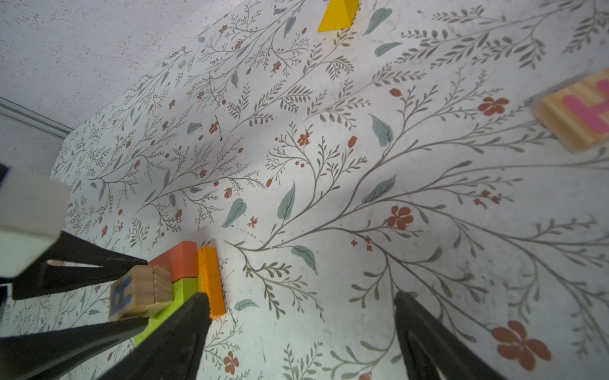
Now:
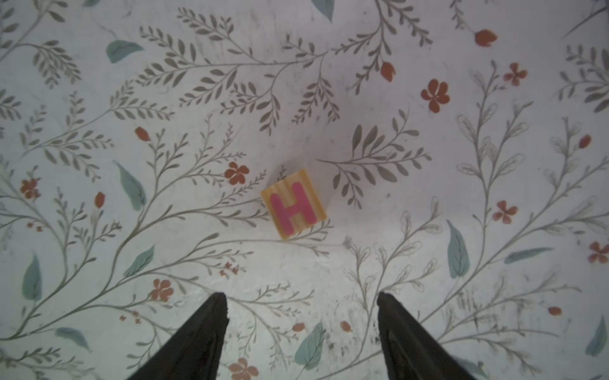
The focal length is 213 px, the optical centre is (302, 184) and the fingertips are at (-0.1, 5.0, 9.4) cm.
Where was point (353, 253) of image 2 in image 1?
out of view
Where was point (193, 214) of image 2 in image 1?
[441, 145]
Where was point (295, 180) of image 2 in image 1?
[598, 79]
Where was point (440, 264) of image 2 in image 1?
out of view
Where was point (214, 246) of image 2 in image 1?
[466, 174]
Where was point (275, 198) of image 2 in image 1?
[570, 99]
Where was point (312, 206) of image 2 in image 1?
out of view
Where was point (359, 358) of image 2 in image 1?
out of view
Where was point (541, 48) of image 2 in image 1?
out of view
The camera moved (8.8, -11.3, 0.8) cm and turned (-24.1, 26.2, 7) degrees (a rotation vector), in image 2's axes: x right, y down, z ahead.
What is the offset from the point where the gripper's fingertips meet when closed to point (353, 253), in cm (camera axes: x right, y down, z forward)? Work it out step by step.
Match in image 1: out of view, so can't triangulate
Estimated depth ≈ 13.6 cm
Right of the camera ≈ 3.3 cm
Down from the camera ≈ 4.1 cm
Offset = (right, down, depth) − fingertips = (3.3, 4.1, 13.6) − (-0.1, 5.0, 9.4) = (3.4, -0.9, 4.2) cm
Is that point where the fingertips would close? no
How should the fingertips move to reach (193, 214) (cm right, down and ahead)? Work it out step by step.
Match in image 1: (441, 145)
Lens distortion: small
With the camera's turn undone = (441, 145) rotated by (24.1, -26.2, -7) degrees = (329, 42)
Disparity in y = 42 − 214 = -172 px
Pixels from centre = 42 − 184 = -142 px
Depth = (focal length × move down − pixels from centre × move ahead) / disparity = (213 × (-11.3) − (-142) × 0.8) / (-172) = (-2406.9 − (-113.6)) / (-172) = -2293.3 / (-172) = 13.3 cm
Right of the camera ≈ -6.7 cm
Down from the camera ≈ 1.7 cm
Offset = (right, down, depth) − fingertips = (-6.7, 1.7, 13.3) − (-0.1, 5.0, 9.4) = (-6.6, -3.3, 3.9) cm
Is that point where the fingertips would close? no
